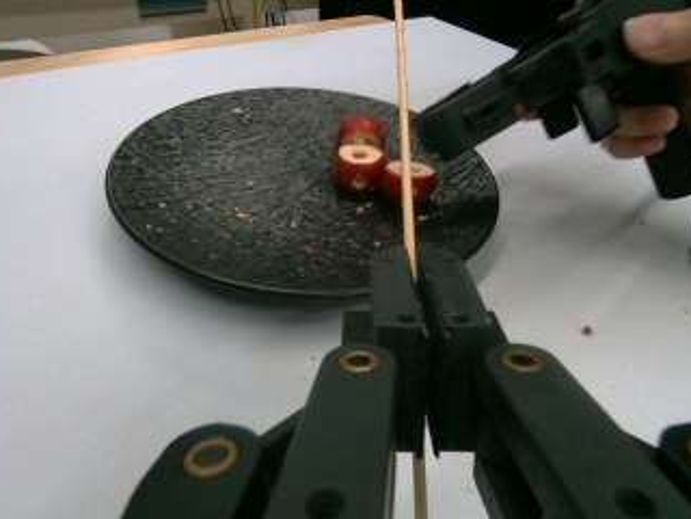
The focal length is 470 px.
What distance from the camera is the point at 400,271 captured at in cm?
9.8

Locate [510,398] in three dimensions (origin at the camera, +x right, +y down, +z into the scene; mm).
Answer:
(22, 19, 62)

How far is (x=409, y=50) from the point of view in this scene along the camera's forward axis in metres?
0.50

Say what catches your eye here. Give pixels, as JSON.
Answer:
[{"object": "skewer", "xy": [402, 128]}]

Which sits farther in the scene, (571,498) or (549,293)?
(549,293)

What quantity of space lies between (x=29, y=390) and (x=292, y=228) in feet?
0.41

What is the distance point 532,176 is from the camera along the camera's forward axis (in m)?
0.32

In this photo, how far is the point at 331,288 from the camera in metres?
0.19

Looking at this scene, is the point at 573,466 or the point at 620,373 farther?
the point at 620,373

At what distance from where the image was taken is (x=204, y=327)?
0.647 feet

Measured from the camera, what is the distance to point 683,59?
0.19 meters

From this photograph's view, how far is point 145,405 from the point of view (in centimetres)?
17.0

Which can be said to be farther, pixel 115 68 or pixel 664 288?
pixel 115 68

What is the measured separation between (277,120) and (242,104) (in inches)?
0.99

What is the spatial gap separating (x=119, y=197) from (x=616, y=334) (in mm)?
240

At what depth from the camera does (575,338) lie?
210 mm

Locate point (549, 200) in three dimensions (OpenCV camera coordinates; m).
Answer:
(0.133, -0.039, 0.299)

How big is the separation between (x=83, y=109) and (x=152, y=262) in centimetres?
17.6
